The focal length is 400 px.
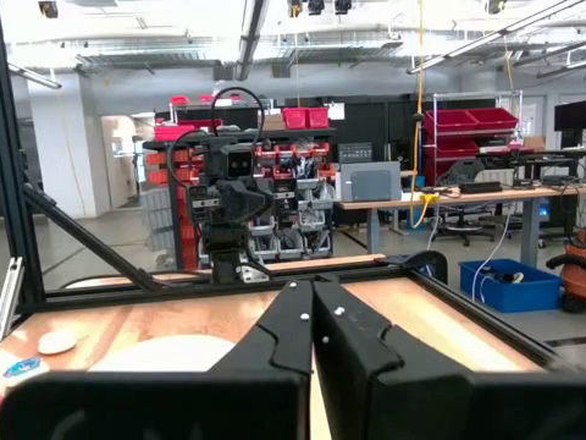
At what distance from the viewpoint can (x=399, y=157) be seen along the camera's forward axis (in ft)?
13.32

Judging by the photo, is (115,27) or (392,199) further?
(115,27)

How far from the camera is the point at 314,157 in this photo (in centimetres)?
226.1

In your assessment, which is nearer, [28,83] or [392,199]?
[392,199]

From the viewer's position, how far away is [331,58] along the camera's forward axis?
187.12 inches

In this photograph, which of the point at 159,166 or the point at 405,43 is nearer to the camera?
the point at 159,166

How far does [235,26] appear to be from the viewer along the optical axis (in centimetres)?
423.6

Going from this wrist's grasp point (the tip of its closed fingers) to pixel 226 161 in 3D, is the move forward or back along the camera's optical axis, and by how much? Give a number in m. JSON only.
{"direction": "forward", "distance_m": 0.478}

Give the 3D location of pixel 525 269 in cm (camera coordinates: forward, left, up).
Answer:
(254.6, -146.8, -31.3)

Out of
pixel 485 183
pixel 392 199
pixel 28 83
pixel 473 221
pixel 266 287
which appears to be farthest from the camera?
pixel 28 83

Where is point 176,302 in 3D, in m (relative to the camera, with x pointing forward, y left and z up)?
(0.713, 0.216, -0.152)

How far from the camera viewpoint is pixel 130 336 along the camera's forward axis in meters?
0.59

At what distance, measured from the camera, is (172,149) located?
7.351 feet

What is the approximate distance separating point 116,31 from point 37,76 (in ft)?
3.99

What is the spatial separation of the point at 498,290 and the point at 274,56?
3499mm

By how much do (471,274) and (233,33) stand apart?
11.567 feet

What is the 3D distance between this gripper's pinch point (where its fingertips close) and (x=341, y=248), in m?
3.33

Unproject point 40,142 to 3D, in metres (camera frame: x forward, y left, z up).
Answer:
(4.595, 3.069, 0.945)

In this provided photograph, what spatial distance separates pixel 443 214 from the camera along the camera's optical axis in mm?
3821

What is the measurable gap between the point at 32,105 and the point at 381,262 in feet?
17.03

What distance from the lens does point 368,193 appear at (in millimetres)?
2309

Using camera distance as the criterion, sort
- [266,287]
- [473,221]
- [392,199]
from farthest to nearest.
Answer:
[473,221]
[392,199]
[266,287]

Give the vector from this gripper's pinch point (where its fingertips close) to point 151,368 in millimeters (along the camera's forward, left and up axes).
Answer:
(352, 174, -159)

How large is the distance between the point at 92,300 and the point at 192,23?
4191 mm

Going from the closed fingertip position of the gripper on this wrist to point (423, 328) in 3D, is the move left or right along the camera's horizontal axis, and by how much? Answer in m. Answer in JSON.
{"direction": "right", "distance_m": 0.186}

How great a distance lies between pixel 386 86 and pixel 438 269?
4.58 metres

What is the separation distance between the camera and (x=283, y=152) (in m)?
2.21
